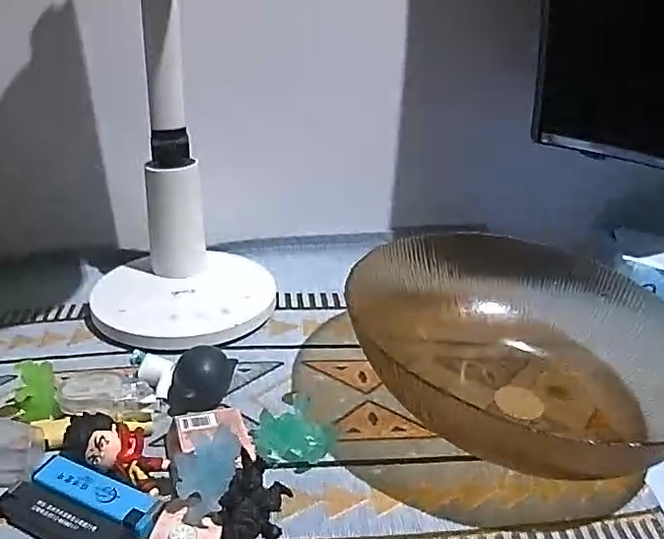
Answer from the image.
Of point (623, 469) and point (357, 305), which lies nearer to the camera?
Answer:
point (623, 469)
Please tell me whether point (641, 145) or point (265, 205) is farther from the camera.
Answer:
point (265, 205)
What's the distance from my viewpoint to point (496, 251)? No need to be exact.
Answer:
503 millimeters
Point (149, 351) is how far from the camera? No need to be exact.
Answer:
441 millimeters
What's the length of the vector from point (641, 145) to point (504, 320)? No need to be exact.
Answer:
213 millimeters
